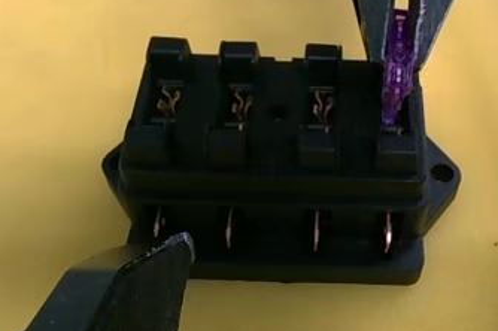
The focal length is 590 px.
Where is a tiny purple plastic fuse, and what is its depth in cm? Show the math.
Pixel: (397, 72)
Edge pixels: (397, 9), (397, 120)
Apparent span = 120 − 9 = 111 px
True span ≈ 2.0 cm
Depth = focal length × true span ÷ apparent span = 590 × 2.0 ÷ 111 = 10.6 cm
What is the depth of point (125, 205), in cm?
11.3
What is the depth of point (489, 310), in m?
0.12
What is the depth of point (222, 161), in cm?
10.8
